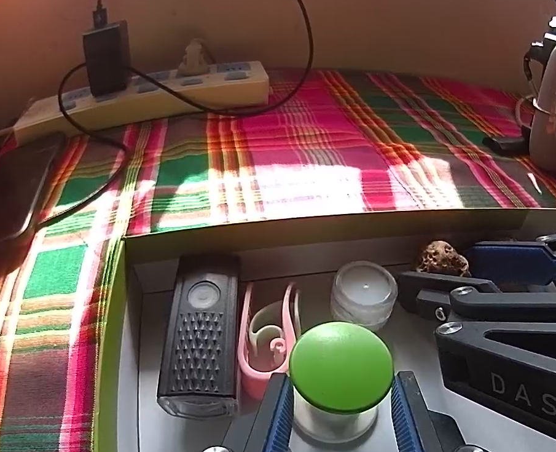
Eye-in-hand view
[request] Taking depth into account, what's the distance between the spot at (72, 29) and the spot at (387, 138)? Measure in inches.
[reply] It's about 15.2 in.
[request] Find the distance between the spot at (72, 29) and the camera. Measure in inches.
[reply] 14.3 in from the camera.
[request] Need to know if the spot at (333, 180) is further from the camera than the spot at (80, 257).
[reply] Yes
